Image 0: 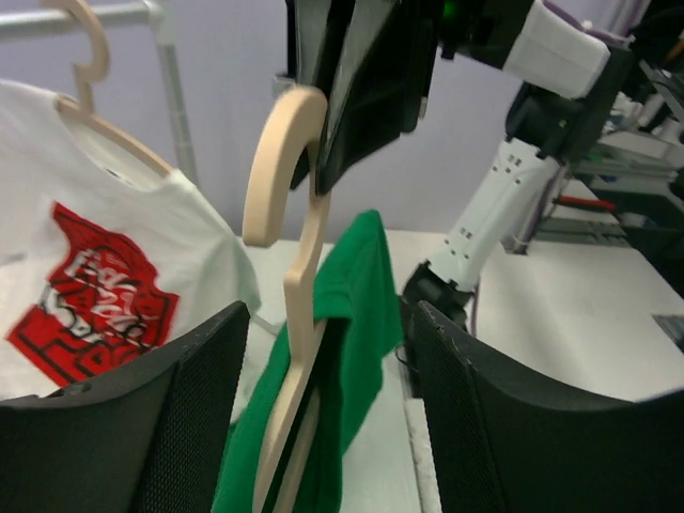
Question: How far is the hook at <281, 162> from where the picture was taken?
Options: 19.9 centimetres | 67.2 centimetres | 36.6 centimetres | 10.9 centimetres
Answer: 10.9 centimetres

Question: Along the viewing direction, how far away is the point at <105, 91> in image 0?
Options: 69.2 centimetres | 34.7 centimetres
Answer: 69.2 centimetres

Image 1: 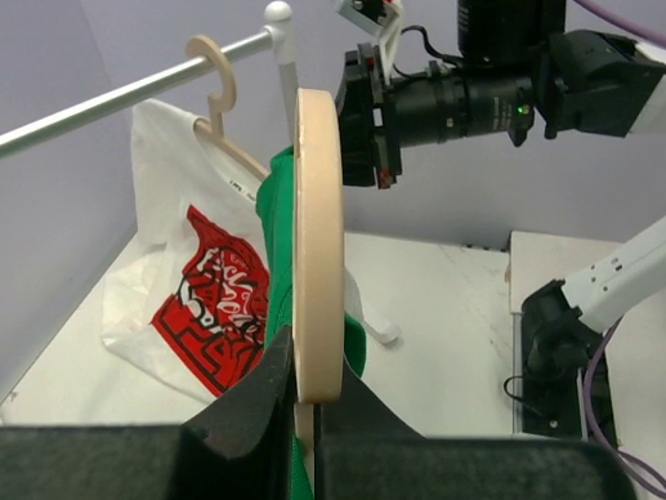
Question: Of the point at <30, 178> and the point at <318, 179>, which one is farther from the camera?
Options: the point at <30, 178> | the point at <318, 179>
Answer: the point at <30, 178>

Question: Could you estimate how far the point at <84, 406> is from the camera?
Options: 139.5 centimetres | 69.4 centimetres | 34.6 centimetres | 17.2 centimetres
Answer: 69.4 centimetres

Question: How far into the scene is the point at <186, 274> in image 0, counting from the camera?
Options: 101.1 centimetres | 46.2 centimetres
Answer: 46.2 centimetres

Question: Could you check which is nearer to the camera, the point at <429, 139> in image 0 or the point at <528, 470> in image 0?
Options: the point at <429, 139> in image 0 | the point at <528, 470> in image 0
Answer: the point at <528, 470> in image 0

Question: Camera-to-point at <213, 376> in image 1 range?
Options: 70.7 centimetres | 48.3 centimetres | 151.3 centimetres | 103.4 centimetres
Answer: 70.7 centimetres

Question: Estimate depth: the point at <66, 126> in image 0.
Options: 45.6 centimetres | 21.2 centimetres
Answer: 45.6 centimetres

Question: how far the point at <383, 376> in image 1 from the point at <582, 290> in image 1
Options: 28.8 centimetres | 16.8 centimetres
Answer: 28.8 centimetres

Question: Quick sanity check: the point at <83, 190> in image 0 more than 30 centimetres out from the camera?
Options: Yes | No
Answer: Yes

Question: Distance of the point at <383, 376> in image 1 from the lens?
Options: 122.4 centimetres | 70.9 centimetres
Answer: 70.9 centimetres

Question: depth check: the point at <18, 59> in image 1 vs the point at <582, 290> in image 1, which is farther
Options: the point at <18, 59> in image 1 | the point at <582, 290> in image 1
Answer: the point at <18, 59> in image 1

